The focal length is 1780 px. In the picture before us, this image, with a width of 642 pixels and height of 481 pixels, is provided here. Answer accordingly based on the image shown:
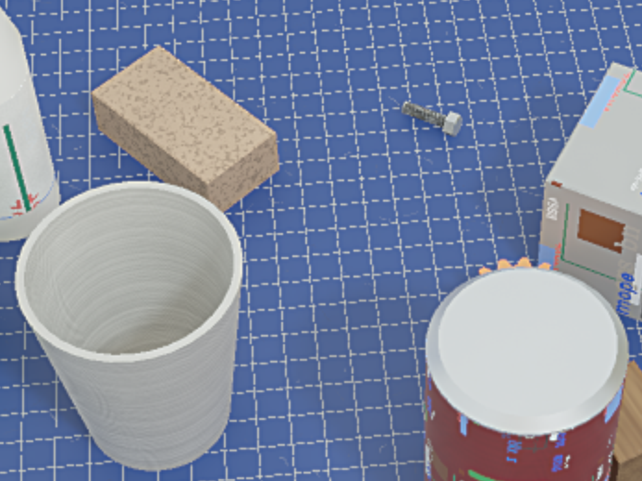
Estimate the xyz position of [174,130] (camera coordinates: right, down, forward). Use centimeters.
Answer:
(-6.2, -4.7, 76.4)

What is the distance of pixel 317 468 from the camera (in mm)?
688

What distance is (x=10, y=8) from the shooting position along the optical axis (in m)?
0.851

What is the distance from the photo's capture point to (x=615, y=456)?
2.139 feet

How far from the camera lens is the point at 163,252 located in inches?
26.78

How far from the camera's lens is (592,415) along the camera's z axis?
558mm

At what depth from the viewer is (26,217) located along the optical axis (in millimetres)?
756

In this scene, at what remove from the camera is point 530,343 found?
572 mm

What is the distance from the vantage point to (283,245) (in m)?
0.756

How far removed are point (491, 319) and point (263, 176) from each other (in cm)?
21.9

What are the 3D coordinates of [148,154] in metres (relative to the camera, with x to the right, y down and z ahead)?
(-0.074, -0.037, 0.773)
